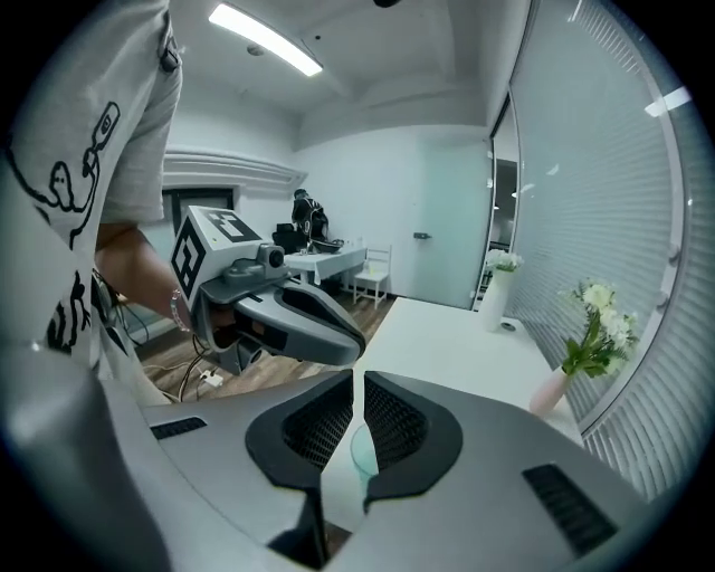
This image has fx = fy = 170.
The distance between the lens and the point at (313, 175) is 2.407 meters.
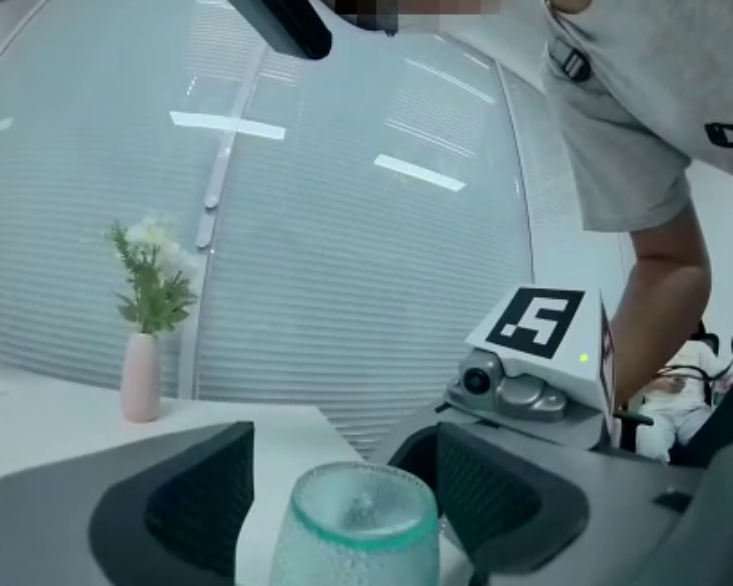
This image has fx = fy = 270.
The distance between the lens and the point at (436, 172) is 0.842 meters.
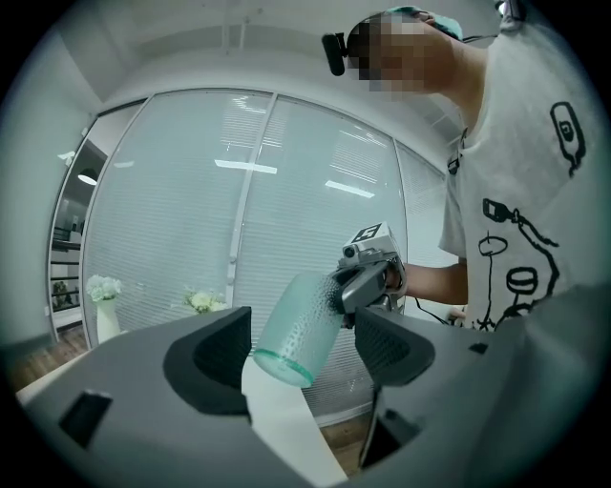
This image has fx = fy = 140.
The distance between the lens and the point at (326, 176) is 0.796 meters.
